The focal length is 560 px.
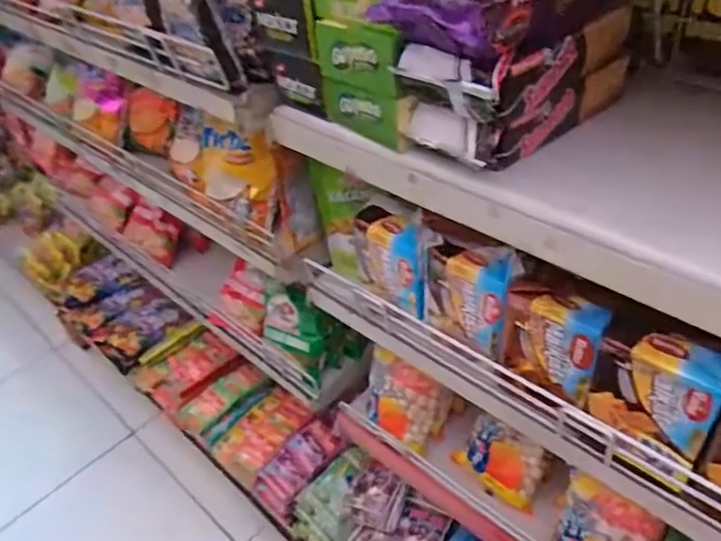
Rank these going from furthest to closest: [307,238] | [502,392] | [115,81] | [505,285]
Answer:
1. [115,81]
2. [307,238]
3. [502,392]
4. [505,285]

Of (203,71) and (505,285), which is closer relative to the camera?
(505,285)

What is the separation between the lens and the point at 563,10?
353 millimetres

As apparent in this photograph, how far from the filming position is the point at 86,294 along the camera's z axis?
1.34 metres

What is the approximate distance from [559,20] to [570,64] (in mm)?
29

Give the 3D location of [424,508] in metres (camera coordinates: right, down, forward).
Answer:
(0.094, 0.346, 0.823)

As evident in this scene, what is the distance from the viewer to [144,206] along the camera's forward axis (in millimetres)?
1070

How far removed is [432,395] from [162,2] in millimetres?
503

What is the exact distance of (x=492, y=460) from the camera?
25.69 inches

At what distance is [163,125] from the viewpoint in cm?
82.8

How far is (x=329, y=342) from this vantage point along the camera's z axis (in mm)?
822

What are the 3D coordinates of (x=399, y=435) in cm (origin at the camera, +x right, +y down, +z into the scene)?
(5.0, 20.7, 71.2)

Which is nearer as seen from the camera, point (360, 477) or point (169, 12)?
point (169, 12)

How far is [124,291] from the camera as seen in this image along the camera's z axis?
4.418 feet

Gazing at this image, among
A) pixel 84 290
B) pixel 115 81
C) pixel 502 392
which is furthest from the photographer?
pixel 84 290

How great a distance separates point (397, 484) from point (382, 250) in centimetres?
47.7

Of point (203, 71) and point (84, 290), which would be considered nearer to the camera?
point (203, 71)

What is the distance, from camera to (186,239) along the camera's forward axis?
40.62 inches

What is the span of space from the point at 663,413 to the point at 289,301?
0.52 meters

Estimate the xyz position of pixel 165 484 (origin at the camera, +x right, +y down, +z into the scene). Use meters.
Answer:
(-0.431, 0.476, 1.298)

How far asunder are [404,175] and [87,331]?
1.06 metres

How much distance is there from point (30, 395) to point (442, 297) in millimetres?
1379

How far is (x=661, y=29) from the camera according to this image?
1.579ft
